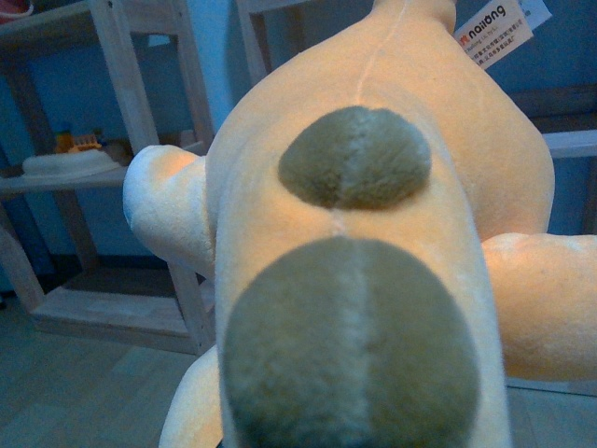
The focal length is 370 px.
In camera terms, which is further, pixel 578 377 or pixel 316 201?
pixel 578 377

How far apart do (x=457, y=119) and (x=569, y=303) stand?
2.14 inches

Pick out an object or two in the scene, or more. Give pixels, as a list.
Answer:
- white label (494,28)
- plush toy (373,225)

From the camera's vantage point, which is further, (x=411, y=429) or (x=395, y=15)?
(x=395, y=15)

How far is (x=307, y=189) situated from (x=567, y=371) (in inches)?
3.13

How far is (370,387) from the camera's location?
5.2 cm

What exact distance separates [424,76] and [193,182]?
0.078 m

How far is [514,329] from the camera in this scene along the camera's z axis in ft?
0.295

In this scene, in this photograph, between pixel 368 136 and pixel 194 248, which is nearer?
pixel 368 136

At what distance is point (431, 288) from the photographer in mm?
60

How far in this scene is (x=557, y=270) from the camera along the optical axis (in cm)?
9.0

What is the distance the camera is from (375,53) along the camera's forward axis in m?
0.111

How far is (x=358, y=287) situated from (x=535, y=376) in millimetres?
71

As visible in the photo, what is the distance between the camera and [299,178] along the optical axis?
0.067 m

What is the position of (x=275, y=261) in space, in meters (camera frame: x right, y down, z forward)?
(-0.004, 0.006, 0.065)

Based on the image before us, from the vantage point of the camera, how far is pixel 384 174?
0.062 meters

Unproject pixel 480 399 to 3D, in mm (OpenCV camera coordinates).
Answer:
(27, 26, 55)

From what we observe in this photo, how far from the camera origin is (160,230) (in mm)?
123
